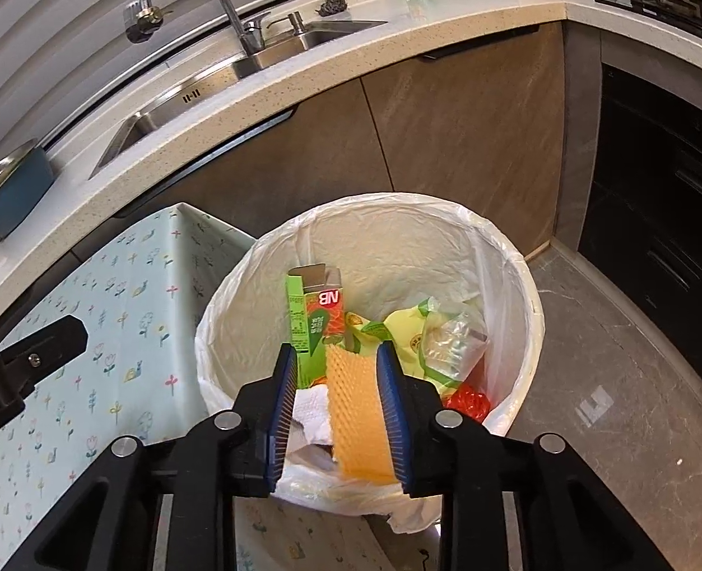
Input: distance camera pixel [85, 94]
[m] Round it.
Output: About 0.66 m.
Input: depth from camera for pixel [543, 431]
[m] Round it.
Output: About 0.73 m.
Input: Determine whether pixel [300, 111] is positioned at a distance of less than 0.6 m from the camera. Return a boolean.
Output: True
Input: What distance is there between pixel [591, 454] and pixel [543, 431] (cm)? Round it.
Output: About 16 cm.
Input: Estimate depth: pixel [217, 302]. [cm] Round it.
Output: About 27 cm.
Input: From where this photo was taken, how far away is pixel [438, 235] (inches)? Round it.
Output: About 12 in.
